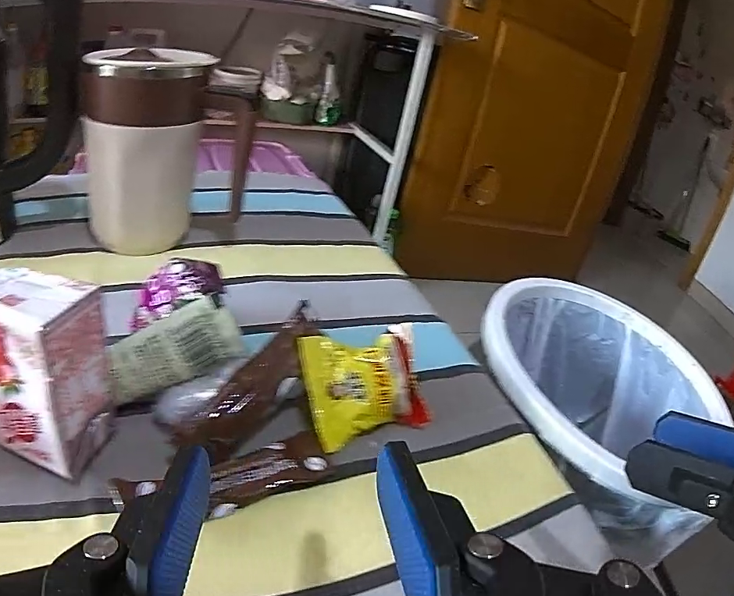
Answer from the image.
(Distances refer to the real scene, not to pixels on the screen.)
Prompt: Can you estimate how far the spot at pixel (128, 516) is from the spot at pixel (690, 195)?
Response: 412.0 centimetres

Prompt: Can you estimate how far the spot at pixel (654, 156) is from the spot at pixel (57, 438)?
Response: 351.4 centimetres

Prompt: Can you estimate how far the spot at pixel (676, 315) is from the spot at pixel (218, 576)?
Response: 236.5 centimetres

Prompt: Quick one: depth of the spot at pixel (128, 516)?
Response: 7.9 centimetres

Prompt: How much more depth does the spot at pixel (690, 195) have than the spot at pixel (218, 576)?
Response: 297.0 centimetres

